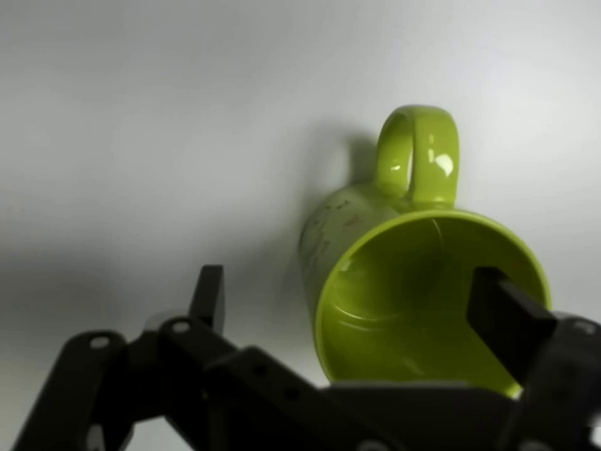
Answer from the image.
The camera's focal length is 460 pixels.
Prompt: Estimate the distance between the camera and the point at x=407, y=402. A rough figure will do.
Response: 0.09m

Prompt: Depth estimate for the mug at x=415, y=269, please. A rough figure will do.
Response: 0.26m

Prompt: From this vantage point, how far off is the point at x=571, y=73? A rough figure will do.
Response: 0.25m

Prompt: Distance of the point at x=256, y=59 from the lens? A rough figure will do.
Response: 0.23m

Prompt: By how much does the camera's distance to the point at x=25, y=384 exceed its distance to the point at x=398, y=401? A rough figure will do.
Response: 0.17m

